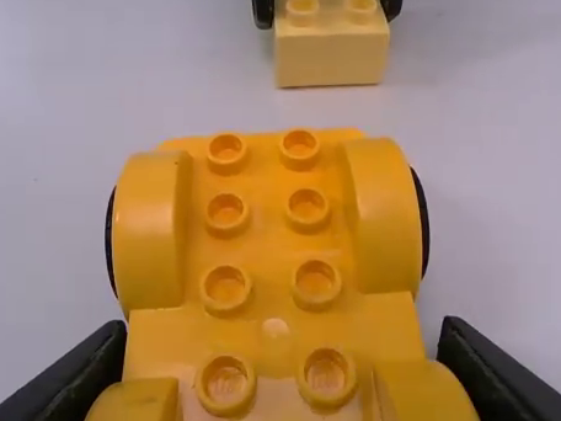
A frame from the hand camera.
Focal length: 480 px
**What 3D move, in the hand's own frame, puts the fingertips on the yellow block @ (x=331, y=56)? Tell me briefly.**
Looks like 0.5 in right, 1.6 in up and 2.8 in forward.

